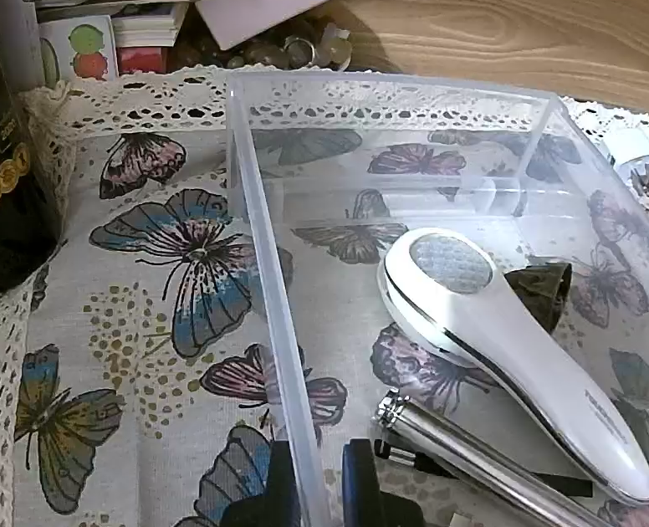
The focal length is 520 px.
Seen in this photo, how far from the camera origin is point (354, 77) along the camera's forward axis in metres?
0.21

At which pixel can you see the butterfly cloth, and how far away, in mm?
(123, 390), 185 mm

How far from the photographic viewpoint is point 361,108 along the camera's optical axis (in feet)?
0.74

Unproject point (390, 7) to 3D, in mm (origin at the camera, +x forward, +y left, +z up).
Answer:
(351, -48, 194)

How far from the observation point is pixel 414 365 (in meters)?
0.21

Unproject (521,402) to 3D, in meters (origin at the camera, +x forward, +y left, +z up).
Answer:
(0.180, -0.075, -0.051)

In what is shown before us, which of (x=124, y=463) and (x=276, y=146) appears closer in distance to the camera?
(x=124, y=463)

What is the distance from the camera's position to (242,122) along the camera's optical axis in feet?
0.59

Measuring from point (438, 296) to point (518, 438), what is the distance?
0.07 metres

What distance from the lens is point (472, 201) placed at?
27.9cm

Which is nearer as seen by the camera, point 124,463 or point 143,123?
point 124,463

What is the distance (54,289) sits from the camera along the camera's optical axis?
21.1 centimetres

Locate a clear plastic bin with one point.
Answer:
[273, 256]

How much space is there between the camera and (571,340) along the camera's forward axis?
22.6cm

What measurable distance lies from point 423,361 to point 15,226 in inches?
7.52

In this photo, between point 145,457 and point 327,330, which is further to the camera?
point 327,330

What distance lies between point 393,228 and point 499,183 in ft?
0.24

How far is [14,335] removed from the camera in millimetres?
197

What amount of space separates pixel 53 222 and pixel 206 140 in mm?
91
